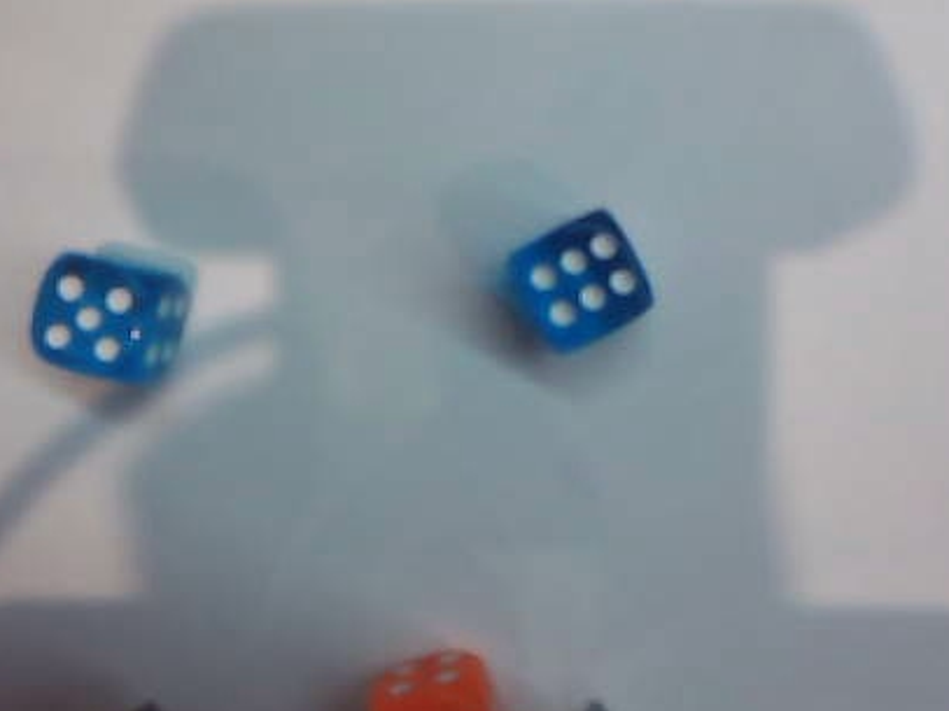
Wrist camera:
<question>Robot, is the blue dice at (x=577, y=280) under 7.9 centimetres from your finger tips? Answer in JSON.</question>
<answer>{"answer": true}</answer>
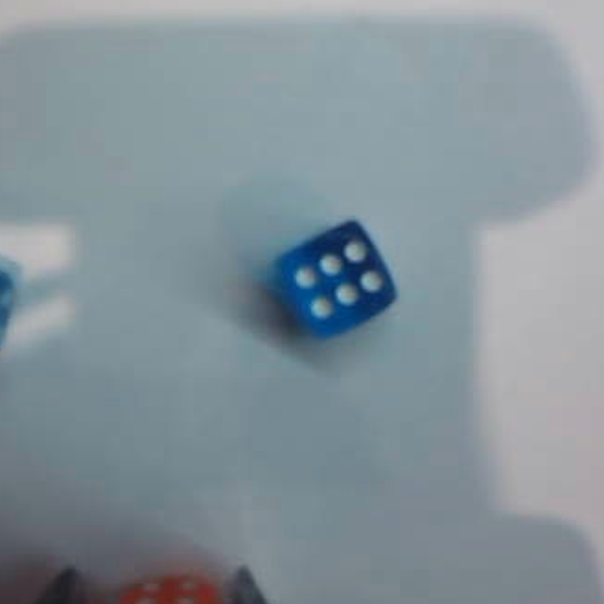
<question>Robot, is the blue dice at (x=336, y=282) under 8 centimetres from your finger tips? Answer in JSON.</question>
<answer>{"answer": true}</answer>
